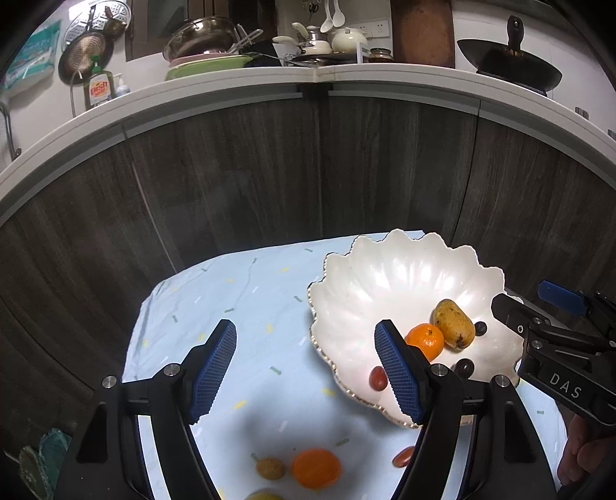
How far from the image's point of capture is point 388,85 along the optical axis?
352mm

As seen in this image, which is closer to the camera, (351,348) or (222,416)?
(222,416)

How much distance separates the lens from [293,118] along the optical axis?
0.48 m

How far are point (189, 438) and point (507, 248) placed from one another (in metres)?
0.52

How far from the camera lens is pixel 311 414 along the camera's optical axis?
0.706 feet

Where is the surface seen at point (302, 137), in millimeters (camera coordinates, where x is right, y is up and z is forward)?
(-8, 303, 527)

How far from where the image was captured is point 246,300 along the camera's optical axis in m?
0.34

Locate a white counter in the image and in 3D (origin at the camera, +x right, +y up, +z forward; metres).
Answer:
(231,83), at (-0.134, 0.324, 0.326)

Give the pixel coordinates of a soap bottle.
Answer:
[99,90]

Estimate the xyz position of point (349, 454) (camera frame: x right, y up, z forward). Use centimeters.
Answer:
(4.4, -19.5, 17.6)

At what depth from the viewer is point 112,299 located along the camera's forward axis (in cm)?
35.4

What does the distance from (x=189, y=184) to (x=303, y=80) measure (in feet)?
1.12

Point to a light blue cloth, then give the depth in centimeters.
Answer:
(231, 308), 33.3 centimeters

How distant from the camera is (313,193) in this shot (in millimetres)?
648

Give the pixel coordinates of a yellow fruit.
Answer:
(264, 495)

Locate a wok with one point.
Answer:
(508,65)

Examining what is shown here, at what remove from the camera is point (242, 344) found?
11.25 inches

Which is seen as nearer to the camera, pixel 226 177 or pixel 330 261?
pixel 330 261

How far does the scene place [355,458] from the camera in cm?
17.1

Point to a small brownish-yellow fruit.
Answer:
(270, 468)

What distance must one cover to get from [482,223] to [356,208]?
1.062ft

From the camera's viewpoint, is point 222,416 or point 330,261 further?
point 330,261

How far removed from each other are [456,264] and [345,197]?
36.6 cm
